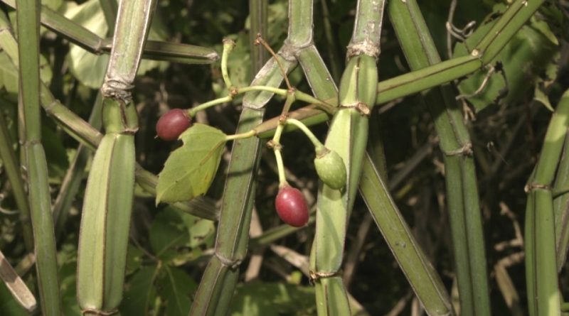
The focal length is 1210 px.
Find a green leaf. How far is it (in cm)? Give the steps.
Pixel: (191, 165)
Opposite edges: (166, 201), (216, 128)
Apparent size = sqrt((216 - 166)^2 + (201 - 128)^2) = 88 px
Real size: about 2.0 cm
Depth = focal length * real size / apparent size = 1210 * 2.0 / 88 = 27.5 cm
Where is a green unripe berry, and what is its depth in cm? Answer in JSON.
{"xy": [330, 168], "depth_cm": 26.3}
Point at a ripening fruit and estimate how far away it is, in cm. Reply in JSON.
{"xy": [291, 206], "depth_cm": 26.9}
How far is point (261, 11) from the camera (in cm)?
37.2
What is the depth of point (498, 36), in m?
0.313
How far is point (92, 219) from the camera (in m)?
0.280
